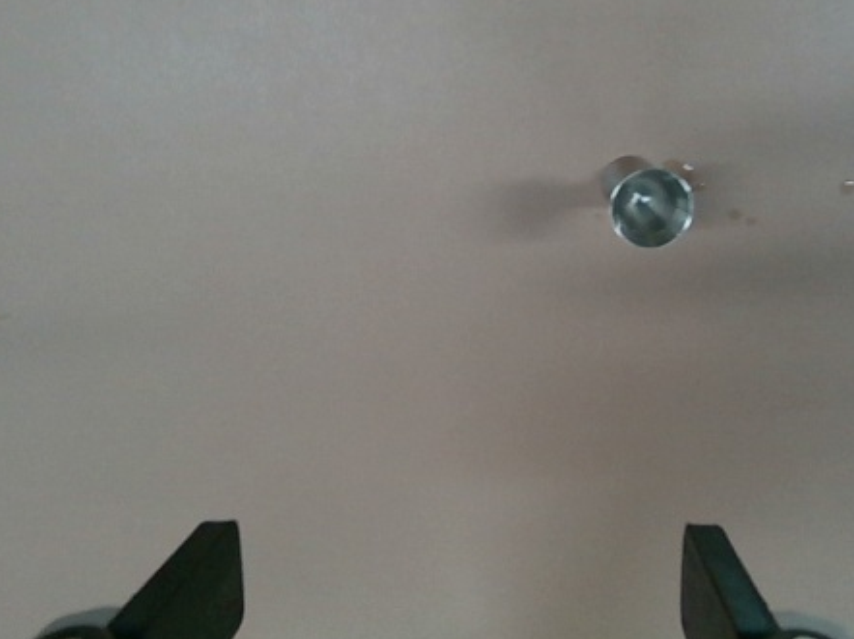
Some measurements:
### What lateral offset do the fingertips have to make up to be aligned with the small metal measuring cup?
Maybe 9.6 cm to the right.

### Quick check: fingertips to the small metal measuring cup, along the approach axis, how far?
29.7 cm from the fingertips.

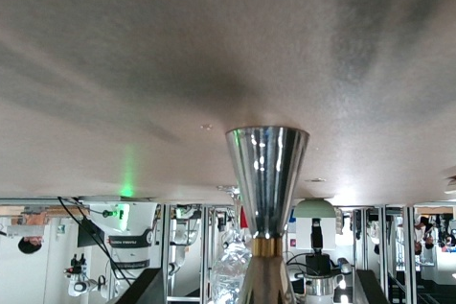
### What lateral offset do the fingertips have to make up to be aligned with the steel jigger seen at (266,209)?
Maybe 0.4 cm to the right.

### Quick check: fingertips to the steel jigger seen at (266,209), along the approach axis, how far?
0.9 cm from the fingertips.

